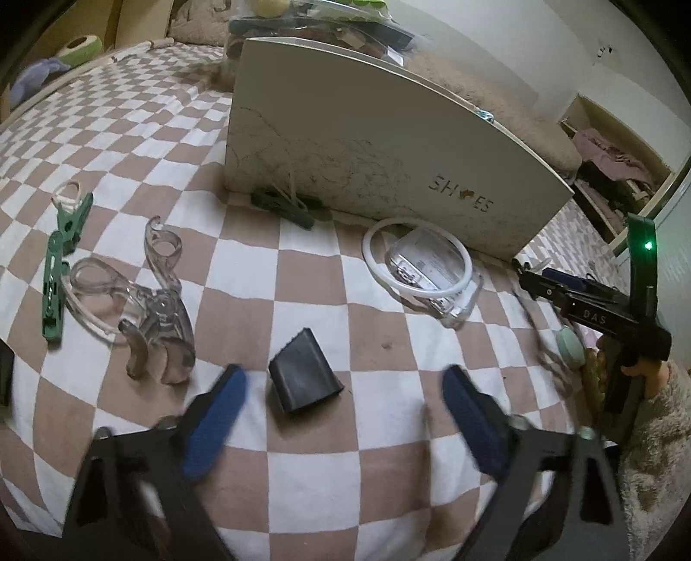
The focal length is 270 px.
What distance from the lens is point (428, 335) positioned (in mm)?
155

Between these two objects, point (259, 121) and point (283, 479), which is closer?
point (283, 479)

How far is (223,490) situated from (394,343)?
0.367ft

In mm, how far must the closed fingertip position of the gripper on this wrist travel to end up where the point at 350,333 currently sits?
17

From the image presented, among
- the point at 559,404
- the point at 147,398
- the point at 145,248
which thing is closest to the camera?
the point at 147,398

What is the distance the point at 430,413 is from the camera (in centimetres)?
12.3

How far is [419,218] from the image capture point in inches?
8.19

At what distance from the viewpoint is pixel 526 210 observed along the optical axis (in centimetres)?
19.6

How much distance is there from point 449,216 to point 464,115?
9.3cm

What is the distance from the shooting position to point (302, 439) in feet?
0.319

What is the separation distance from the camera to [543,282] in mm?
193

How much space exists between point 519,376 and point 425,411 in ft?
0.329

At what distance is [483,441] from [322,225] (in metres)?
0.161

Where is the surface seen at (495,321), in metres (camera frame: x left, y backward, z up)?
(-0.125, -0.190, -0.021)

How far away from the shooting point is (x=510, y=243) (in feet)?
0.769

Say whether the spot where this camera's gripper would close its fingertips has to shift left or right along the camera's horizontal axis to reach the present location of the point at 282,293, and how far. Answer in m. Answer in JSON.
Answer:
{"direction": "left", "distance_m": 0.032}

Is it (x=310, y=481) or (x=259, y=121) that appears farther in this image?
(x=259, y=121)

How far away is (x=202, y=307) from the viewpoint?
11.6 centimetres

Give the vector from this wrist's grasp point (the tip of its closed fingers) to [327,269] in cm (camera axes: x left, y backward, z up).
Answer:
(0.9, -2.8, 5.0)

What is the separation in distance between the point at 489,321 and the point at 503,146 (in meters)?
0.136

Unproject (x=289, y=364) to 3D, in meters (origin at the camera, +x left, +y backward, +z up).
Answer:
(0.020, -0.097, -0.026)

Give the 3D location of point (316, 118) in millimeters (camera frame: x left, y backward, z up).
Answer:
(16, -136, 109)

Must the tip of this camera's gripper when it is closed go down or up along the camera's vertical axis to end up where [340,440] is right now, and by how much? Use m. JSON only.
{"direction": "down", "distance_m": 0.028}

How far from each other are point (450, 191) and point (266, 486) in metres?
0.219

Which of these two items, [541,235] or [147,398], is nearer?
[147,398]

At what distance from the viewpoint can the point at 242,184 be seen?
0.173 metres

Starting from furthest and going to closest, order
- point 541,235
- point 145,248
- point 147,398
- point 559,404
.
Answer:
point 541,235, point 559,404, point 145,248, point 147,398
